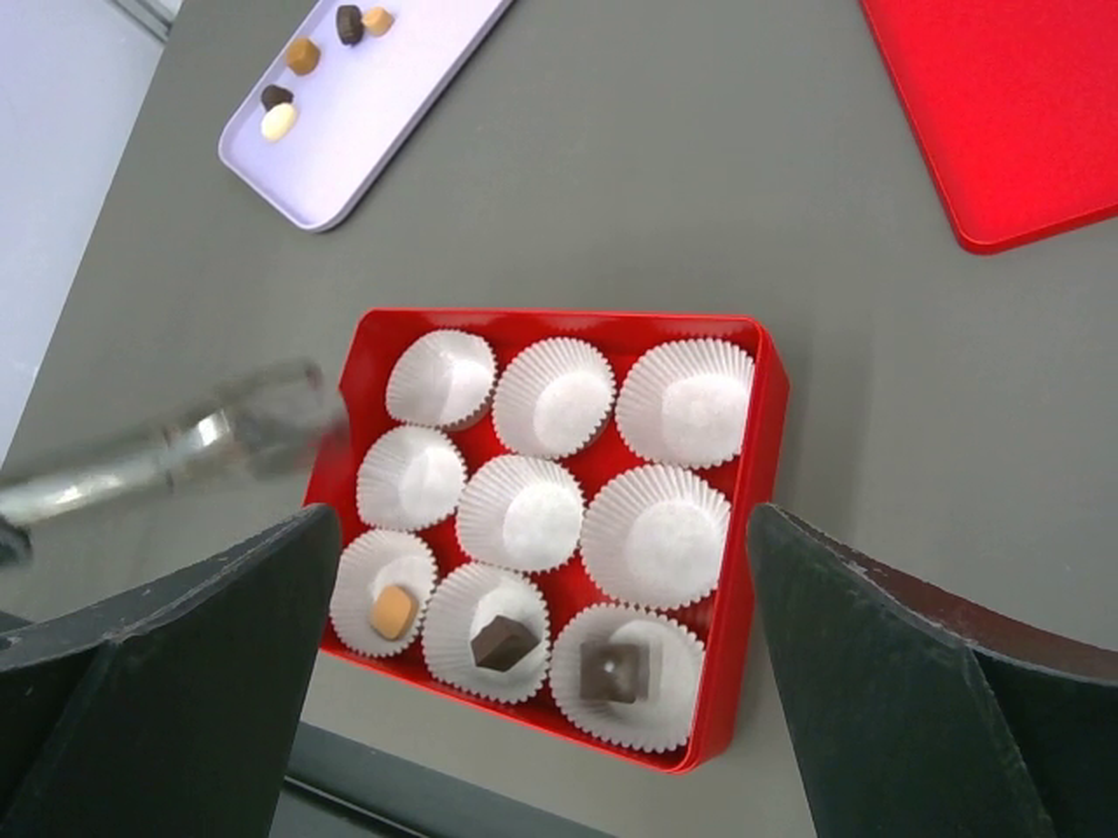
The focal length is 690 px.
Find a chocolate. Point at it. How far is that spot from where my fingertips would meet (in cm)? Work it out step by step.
Where the fingertips would meet: pixel (541, 517), depth ≈ 14.9 cm
Chocolate: pixel (502, 645), depth ≈ 35.1 cm
Ahead = object depth − fingertip depth = 35.1 − 14.9 = 20.2 cm
Right of the fingertips ≈ -2.5 cm
Down from the fingertips ≈ 9.3 cm
Distance = √(ahead² + right² + down²) = √(20.2² + (-2.5)² + 9.3²) = 22.4 cm
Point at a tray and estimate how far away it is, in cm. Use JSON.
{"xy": [371, 91], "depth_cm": 58.3}
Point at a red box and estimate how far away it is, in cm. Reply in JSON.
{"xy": [720, 618], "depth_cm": 28.3}
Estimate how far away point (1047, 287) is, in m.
0.315
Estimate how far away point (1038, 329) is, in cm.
31.1
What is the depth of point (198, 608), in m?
0.089
